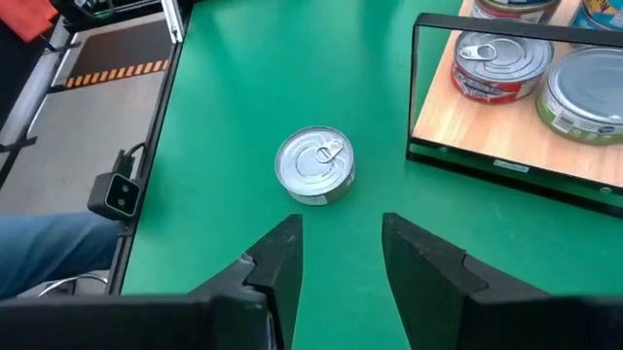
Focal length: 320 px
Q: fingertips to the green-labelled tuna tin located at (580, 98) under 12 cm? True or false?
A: False.
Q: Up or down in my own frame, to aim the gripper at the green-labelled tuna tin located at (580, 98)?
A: Up.
